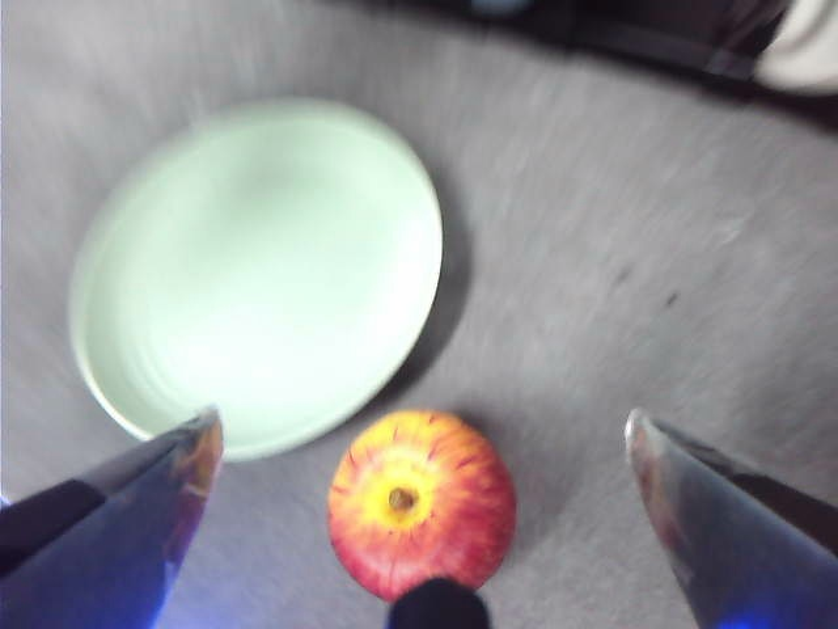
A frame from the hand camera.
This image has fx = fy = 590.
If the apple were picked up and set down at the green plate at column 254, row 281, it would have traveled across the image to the left.
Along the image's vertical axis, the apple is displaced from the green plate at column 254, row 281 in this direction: down.
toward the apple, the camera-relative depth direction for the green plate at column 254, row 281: closer
